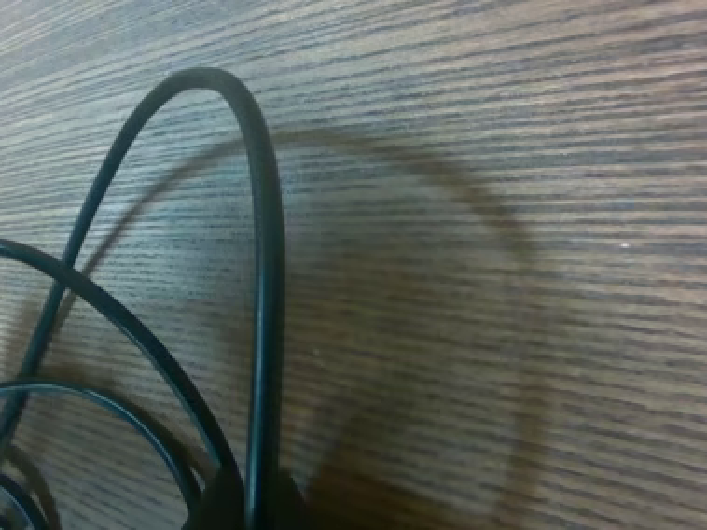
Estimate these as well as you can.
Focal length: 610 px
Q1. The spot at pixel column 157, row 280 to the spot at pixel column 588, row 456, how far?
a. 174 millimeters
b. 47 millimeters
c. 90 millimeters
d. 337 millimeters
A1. c

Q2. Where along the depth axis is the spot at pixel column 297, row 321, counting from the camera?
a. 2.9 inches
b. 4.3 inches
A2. b

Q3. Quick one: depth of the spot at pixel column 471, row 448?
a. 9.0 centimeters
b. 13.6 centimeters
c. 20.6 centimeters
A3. a

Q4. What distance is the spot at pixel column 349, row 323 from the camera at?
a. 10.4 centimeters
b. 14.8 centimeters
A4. a

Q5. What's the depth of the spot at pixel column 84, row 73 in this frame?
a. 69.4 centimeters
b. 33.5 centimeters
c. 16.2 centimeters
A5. c

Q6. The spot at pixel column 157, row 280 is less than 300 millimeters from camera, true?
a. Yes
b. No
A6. a

